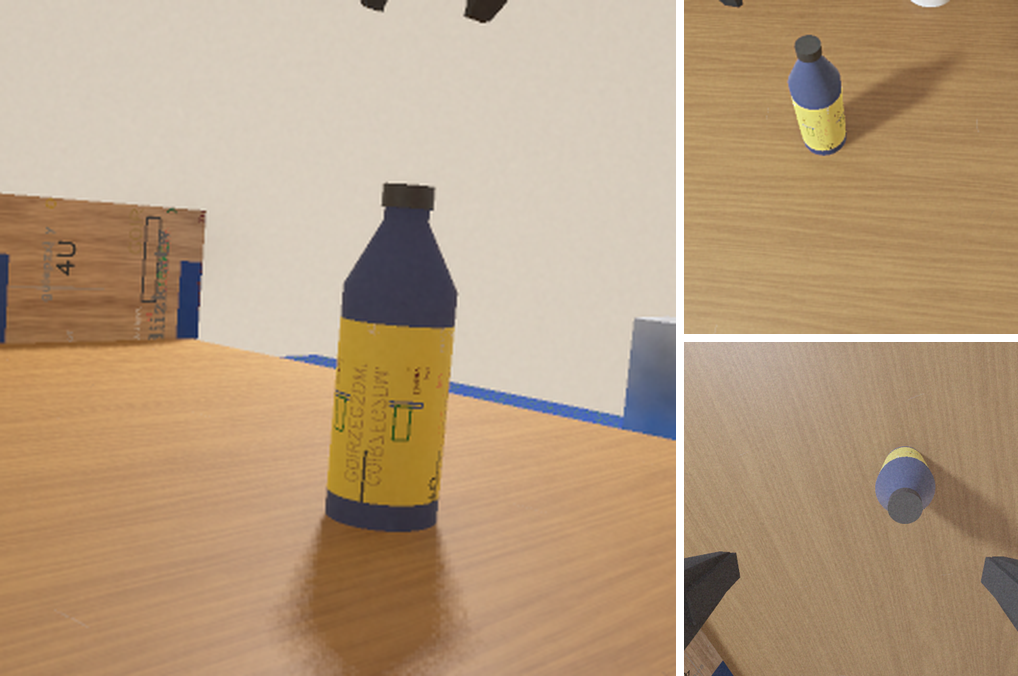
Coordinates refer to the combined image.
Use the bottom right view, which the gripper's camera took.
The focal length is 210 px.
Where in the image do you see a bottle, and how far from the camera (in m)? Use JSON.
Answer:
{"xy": [905, 478], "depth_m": 0.202}

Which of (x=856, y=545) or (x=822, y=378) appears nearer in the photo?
(x=822, y=378)

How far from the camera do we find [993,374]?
280mm

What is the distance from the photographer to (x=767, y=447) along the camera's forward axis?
397 mm

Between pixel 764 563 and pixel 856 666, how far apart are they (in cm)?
39.2

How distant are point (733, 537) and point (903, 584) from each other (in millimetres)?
412

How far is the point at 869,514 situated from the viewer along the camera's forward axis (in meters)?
0.402

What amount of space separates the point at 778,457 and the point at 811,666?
0.623m

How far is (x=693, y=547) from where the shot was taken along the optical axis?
0.551 meters

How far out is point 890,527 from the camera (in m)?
0.402

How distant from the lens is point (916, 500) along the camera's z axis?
6.89 inches

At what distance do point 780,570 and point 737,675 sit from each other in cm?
55.6

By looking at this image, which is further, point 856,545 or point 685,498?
point 685,498

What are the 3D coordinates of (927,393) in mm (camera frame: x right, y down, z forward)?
(114, -172, 306)

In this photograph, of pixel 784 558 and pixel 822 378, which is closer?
pixel 822 378

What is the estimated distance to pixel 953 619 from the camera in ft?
1.479

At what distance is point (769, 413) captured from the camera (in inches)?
14.65

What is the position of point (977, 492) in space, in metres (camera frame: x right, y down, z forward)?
(0.212, -0.027, 0.342)
